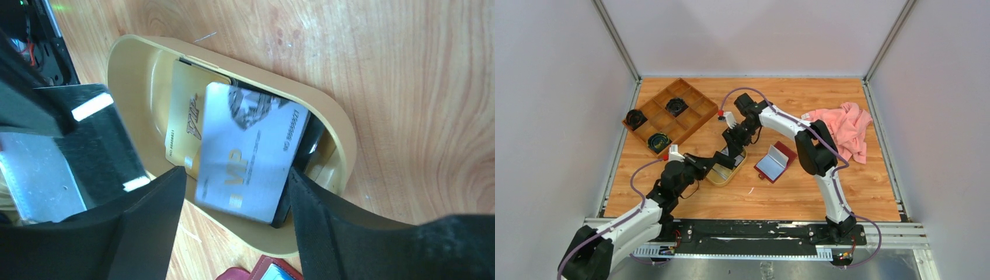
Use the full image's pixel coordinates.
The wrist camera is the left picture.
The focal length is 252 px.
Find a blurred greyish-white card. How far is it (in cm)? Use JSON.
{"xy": [251, 154], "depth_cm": 15.1}
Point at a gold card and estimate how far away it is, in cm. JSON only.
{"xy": [185, 125], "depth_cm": 19.2}
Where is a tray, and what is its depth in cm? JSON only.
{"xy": [125, 70], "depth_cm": 20.0}
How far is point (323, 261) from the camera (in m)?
0.081
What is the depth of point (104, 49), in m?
0.263
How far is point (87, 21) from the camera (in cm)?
26.7
